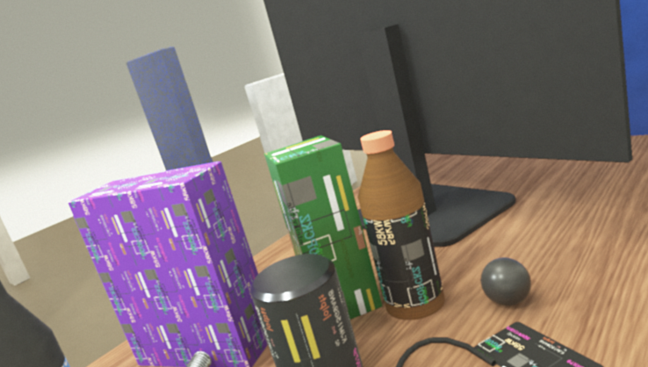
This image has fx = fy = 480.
**Question:** Quick check: how far is the box at (325,215) from the point at (353,135)?
**Answer:** 34.6 centimeters.

**Question:** Is the separation between the box at (325,215) and the camera under 70 centimeters?
**Answer:** Yes.

**Question:** At what distance from the camera does the card at (539,360) appear?
**Answer:** 38.7 centimeters.

**Question:** The point at (112,331) is how far from the camera?
**Answer:** 202.6 centimeters.

**Question:** Could you figure out which of the point at (407,144) and the ball at (506,281) is farther away?
**Answer:** The point at (407,144).

**Question:** What is the Euclidean distance between the ball at (506,281) and the card at (539,360)?
**Answer:** 7.7 centimeters.

**Question:** Report the depth value at the point at (353,135).
**Answer:** 80.4 centimeters.

